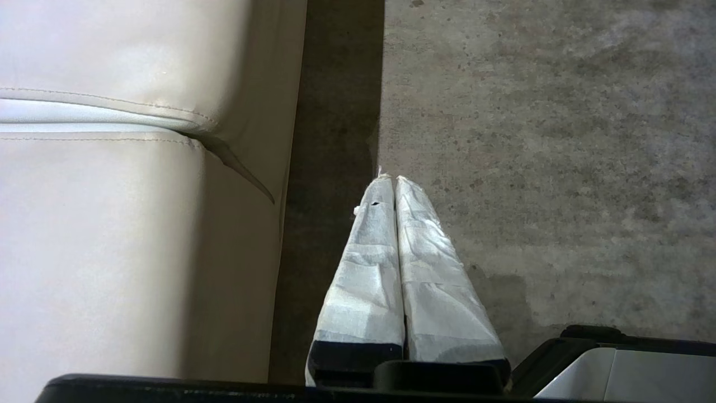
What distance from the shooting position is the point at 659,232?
64.5 cm

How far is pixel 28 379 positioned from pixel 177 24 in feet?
0.81

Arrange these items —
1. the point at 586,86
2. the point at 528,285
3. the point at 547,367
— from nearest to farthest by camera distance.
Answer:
the point at 547,367, the point at 528,285, the point at 586,86

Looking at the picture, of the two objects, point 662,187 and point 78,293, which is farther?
point 662,187

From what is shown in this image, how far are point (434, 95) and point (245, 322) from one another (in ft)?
1.84

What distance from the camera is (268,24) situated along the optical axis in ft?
1.09

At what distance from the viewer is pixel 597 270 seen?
2.084ft

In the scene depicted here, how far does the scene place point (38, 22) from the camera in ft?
0.88

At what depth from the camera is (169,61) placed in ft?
0.86

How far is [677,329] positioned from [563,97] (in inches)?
17.85

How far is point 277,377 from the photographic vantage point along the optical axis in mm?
608

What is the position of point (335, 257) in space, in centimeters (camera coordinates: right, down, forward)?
(-3.9, 8.6, 65.1)

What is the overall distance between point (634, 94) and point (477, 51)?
0.31 metres

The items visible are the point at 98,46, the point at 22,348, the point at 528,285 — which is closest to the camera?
the point at 22,348

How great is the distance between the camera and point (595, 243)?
64.5cm

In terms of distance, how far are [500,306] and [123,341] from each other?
57.3 cm

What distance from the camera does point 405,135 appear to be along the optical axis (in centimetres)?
70.1

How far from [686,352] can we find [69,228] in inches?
21.67

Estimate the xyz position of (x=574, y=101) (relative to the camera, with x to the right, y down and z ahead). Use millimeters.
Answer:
(423, -209, 705)

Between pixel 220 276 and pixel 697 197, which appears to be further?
pixel 697 197

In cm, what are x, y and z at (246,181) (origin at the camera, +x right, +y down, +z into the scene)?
(-10.9, -2.7, 35.8)

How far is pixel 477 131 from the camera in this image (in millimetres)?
698

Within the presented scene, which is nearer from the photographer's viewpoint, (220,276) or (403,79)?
(220,276)
